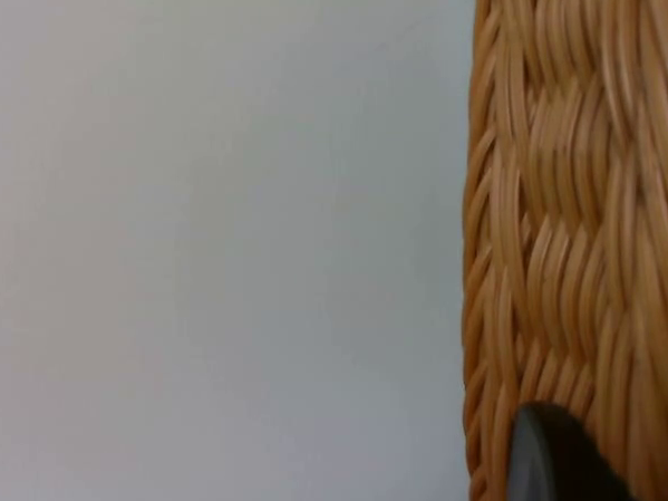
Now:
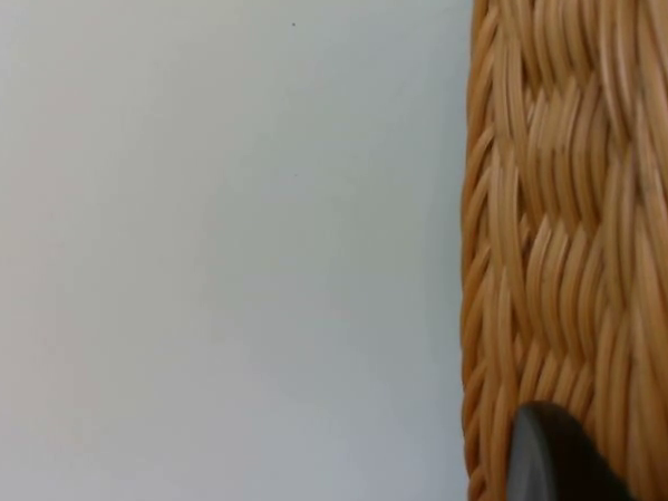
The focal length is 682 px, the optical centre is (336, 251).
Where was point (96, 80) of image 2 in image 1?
[51, 17]
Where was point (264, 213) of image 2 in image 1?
[235, 146]
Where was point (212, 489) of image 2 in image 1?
[200, 418]
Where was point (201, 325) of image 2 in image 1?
[178, 260]
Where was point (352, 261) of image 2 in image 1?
[329, 191]
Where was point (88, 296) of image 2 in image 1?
[61, 235]
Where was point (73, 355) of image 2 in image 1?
[50, 294]
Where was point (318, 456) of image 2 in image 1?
[304, 383]
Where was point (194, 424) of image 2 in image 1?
[178, 357]
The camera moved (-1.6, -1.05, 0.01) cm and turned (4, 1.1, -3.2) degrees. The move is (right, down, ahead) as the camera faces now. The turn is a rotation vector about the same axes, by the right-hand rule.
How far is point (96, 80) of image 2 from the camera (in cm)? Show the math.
Same point in image 1: (51, 17)
Lens distortion: small
Corrected for the turn = (51, 17) rotated by (-4, -1.1, 3.2) degrees = (54, 52)
Shift in x = 54 - 96 = -42 px
Pixels from centre = 54 - 336 = -282 px
Depth = (focal length * move right - pixels from centre * move ahead) / shift = (682 * (-1.6) - (-282) * 0.01) / (-42) = (-1091.2 - (-2.82)) / (-42) = -1088.38 / (-42) = 25.9 cm
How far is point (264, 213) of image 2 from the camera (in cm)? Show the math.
Same point in image 1: (235, 146)
Lens distortion: small
Corrected for the turn = (235, 146) rotated by (-4, -1.1, 3.2) degrees = (227, 188)
Shift in x = 227 - 264 = -37 px
Pixels from centre = 227 - 336 = -109 px
Depth = (focal length * move right - pixels from centre * move ahead) / shift = (682 * (-1.6) - (-109) * 0.01) / (-37) = (-1091.2 - (-1.09)) / (-37) = -1090.11 / (-37) = 29.5 cm
